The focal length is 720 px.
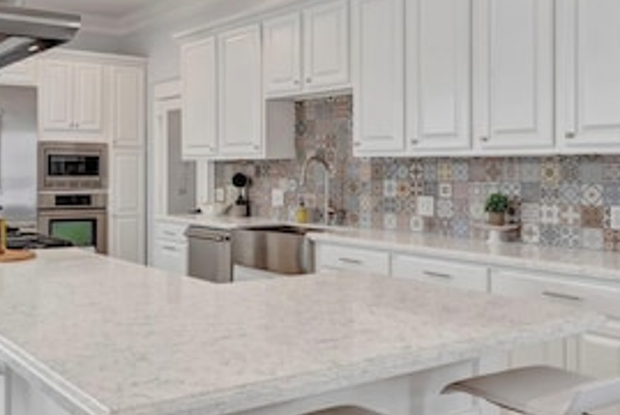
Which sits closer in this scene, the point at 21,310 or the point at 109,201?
the point at 21,310

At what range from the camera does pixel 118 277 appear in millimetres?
2291

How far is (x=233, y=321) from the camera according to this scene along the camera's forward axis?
1702mm

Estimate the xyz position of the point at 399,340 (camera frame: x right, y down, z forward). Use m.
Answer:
(0.18, 0.28, 1.60)

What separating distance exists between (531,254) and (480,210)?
0.71 meters

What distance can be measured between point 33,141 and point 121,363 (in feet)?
15.7

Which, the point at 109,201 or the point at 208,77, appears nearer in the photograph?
the point at 208,77

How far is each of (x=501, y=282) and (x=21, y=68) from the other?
4141mm

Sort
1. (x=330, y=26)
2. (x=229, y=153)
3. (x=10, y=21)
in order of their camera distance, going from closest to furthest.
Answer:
(x=10, y=21) → (x=330, y=26) → (x=229, y=153)

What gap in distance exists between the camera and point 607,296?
2.92 m

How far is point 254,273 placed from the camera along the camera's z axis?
14.3 ft

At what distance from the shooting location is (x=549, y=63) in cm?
330

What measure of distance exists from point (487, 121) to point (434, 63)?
43cm

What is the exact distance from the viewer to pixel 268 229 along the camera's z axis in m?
4.40

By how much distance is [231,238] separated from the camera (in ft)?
14.6

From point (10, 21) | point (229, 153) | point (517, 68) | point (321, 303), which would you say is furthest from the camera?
point (229, 153)

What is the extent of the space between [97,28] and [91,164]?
58.5 inches

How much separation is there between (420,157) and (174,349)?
9.40ft

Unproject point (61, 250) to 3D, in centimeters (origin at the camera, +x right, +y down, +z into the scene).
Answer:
(-109, 19, 303)

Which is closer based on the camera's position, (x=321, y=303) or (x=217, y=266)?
(x=321, y=303)

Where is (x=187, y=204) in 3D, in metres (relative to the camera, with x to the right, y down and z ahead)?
(-1.05, -0.03, 6.01)

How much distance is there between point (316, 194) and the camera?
4827 mm

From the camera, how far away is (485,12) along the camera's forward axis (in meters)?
3.50
